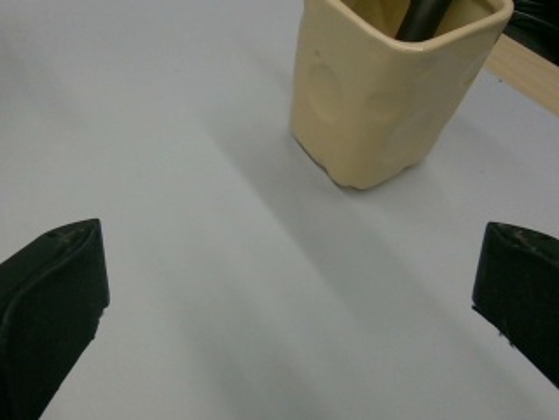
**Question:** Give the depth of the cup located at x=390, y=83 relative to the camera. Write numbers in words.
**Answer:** Seventeen centimetres.

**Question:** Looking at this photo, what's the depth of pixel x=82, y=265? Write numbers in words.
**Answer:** Seven centimetres.

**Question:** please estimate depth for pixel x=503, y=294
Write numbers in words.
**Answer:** Eight centimetres.

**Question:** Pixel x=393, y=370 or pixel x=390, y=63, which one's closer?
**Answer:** Pixel x=390, y=63.

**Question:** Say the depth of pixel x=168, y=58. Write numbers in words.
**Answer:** Thirty-two centimetres.

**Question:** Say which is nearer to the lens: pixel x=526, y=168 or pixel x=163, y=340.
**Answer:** Pixel x=163, y=340.

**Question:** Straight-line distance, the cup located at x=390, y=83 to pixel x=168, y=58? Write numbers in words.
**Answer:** Twenty-two centimetres.

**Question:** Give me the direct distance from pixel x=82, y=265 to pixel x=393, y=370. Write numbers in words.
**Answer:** Seventeen centimetres.

